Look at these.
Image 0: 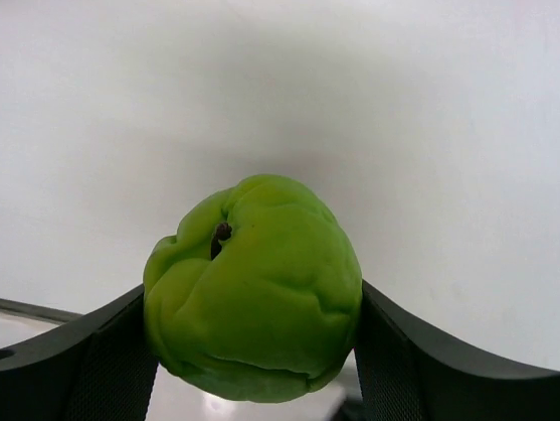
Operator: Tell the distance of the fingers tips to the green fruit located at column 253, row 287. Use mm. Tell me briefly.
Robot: Close to 51 mm.
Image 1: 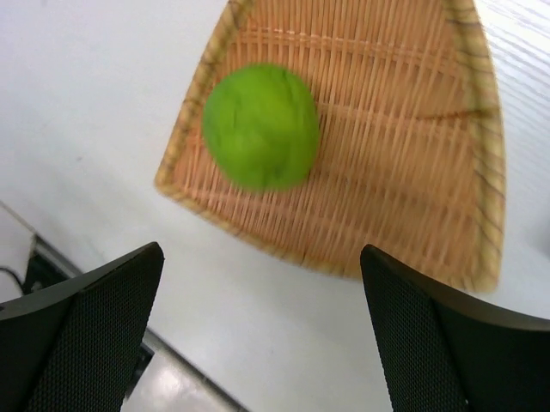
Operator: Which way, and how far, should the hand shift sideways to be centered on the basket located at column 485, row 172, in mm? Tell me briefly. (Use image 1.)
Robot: I'd say 116 mm right.
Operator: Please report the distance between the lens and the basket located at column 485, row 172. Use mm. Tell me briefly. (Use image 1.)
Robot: I'd say 174 mm.
